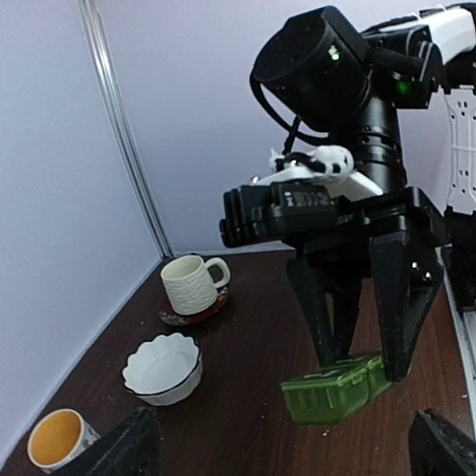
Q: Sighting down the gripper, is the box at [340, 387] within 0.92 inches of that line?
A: no
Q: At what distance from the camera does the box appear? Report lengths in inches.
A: From the viewpoint of this photo, the box is 5.7 inches away.
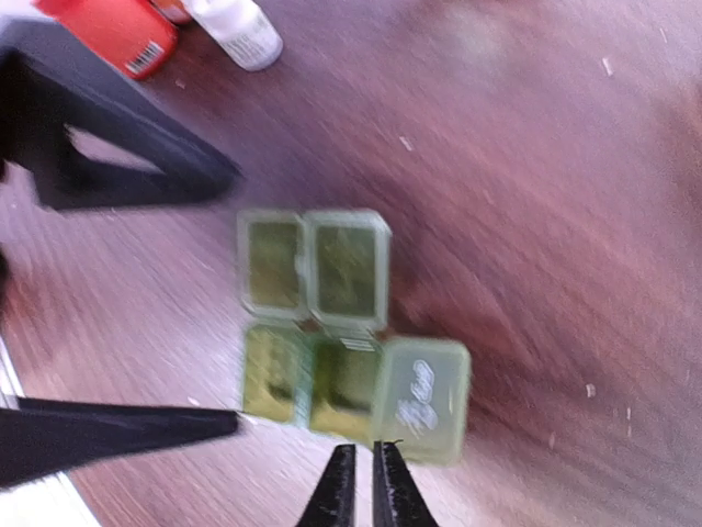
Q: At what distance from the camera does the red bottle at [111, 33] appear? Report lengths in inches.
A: From the viewpoint of this photo, the red bottle at [111, 33] is 6.9 inches away.
